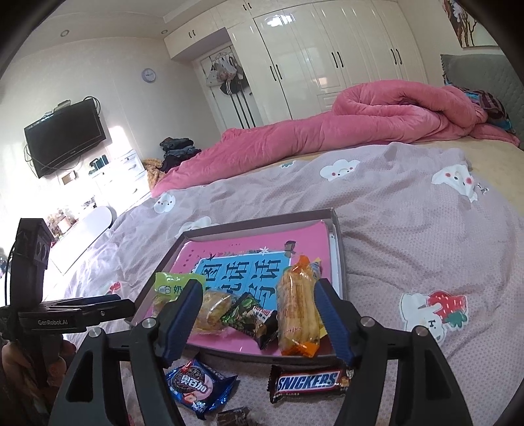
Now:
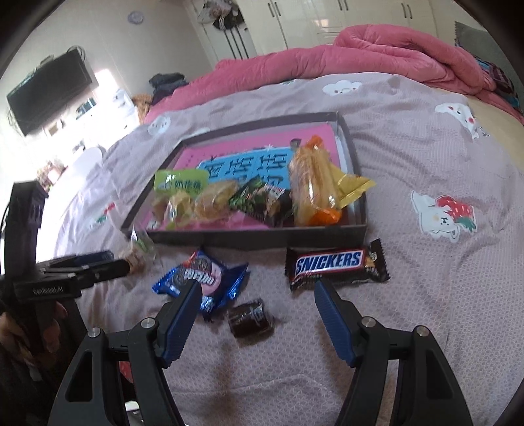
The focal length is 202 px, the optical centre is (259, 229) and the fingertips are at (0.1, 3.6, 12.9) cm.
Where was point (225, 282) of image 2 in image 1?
[216, 391]
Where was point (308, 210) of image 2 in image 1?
[289, 342]
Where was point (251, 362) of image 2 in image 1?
out of view
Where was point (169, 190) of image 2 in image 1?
[169, 295]
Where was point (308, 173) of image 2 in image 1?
[291, 305]
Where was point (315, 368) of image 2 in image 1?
out of view
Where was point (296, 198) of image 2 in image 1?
[280, 326]
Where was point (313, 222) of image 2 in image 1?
[293, 351]
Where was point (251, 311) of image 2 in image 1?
[236, 418]
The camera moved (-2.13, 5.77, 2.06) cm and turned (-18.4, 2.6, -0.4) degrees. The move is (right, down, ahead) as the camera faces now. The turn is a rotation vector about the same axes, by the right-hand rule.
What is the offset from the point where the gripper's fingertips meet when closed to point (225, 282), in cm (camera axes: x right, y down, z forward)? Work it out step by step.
Match in image 1: (216, 391)
Lens distortion: too large to triangulate
Depth ~ 16.3 cm
Right of the camera ~ -2.9 cm
Down from the camera ~ 4.4 cm
From the fingertips = (right, down, depth) - fingertips = (-2.9, 4.4, 16.3) - (0.1, 3.6, 12.9) = (-3.0, 0.8, 3.4) cm
Between the fingers? no
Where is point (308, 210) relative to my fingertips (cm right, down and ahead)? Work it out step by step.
Match in image 1: (289, 342)
Lens distortion: too large to triangulate
Depth ~ 15.5 cm
Right of the camera = (x - centre x) * depth / focal length = (308 - 259) * 15.5 / 202 = 3.8 cm
Down from the camera = (y - centre y) * depth / focal length = (210 - 229) * 15.5 / 202 = -1.5 cm
From the fingertips = (right, down, depth) - fingertips = (3.8, -1.5, 15.5) - (0.1, 3.6, 12.9) = (3.7, -5.1, 2.6) cm
Between the fingers? no
